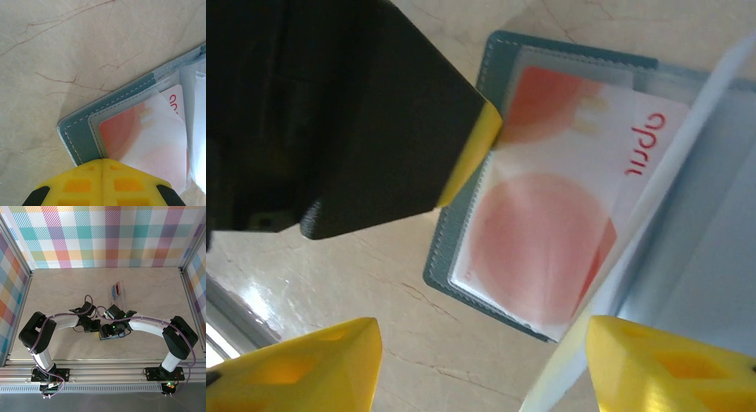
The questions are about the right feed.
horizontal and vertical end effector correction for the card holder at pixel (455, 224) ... 1.1 centimeters left, 0.3 centimeters up
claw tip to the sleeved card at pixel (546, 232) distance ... 5.0 centimeters
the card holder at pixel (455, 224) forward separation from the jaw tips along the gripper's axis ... 5.7 centimeters
